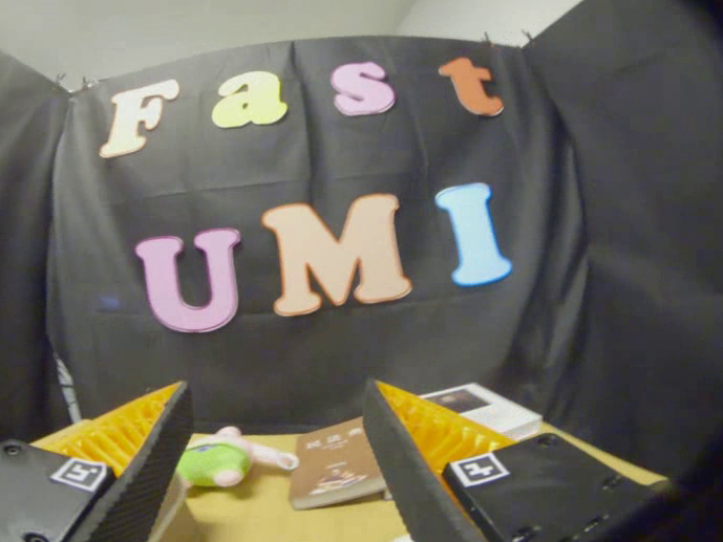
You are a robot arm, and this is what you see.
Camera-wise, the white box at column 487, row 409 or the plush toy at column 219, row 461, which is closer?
The plush toy

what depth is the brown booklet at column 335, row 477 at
~0.460 metres

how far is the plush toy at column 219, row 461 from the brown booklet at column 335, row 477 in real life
~0.190 metres

